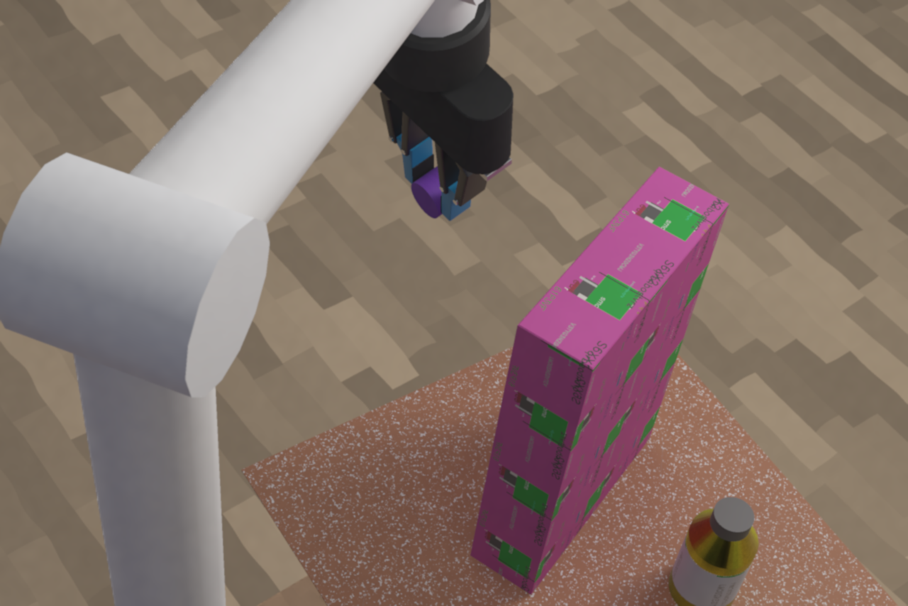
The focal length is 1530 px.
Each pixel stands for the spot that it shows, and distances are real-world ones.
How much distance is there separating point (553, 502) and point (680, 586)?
0.516 feet

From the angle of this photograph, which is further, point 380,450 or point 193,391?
point 380,450

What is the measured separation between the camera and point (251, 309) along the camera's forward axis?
63.7 centimetres

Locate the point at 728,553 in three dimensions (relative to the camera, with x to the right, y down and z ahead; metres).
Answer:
(0.200, 0.183, 1.122)

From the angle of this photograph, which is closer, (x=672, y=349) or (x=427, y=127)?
(x=427, y=127)

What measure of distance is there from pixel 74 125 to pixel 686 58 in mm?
1016

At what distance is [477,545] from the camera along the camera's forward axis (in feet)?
3.873

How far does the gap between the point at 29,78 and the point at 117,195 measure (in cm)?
192.6

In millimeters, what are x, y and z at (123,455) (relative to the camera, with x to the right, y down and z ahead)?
(-143, 66, 665)

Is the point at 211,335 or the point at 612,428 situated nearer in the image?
the point at 211,335

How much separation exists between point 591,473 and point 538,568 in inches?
3.26

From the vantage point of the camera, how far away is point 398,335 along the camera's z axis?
2154 mm

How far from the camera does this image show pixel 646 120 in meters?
2.488

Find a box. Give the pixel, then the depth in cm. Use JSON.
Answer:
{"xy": [592, 375], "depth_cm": 96.9}

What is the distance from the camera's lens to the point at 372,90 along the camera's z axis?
2.471m

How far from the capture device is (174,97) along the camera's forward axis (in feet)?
7.928

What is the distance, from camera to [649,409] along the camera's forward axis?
1.214 metres

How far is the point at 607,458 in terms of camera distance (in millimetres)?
1163
